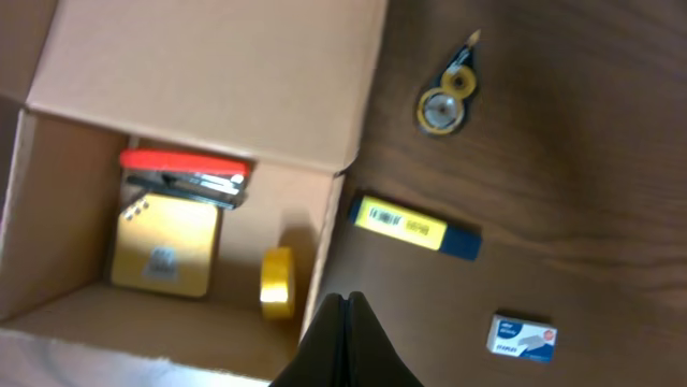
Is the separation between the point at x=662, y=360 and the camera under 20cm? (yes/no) No.
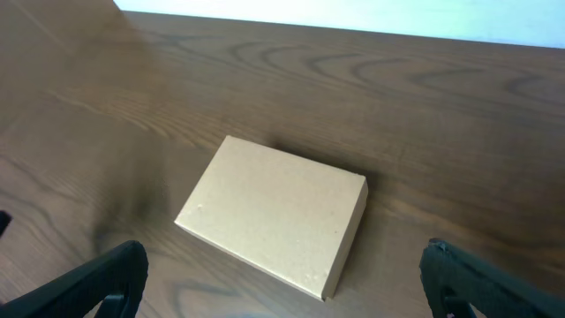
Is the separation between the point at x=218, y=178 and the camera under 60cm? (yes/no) Yes.
